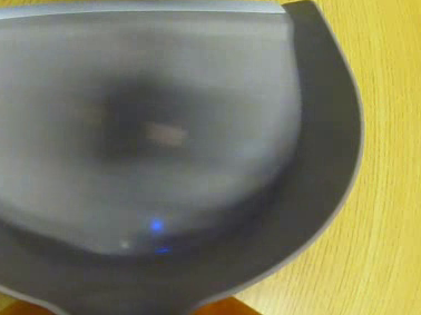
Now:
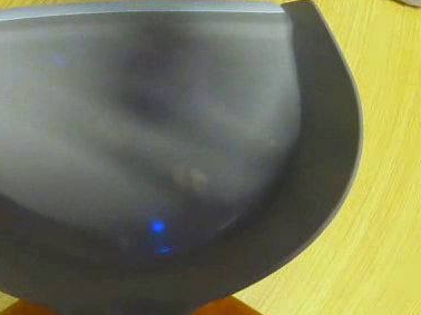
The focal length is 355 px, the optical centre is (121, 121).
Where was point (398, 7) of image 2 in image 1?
out of view
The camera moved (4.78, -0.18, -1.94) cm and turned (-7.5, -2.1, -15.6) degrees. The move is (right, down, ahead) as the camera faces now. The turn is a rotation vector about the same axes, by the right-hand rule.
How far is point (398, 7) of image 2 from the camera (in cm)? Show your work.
Match in image 1: out of view, so can't triangulate
Depth by eye ≈ 20.6 cm
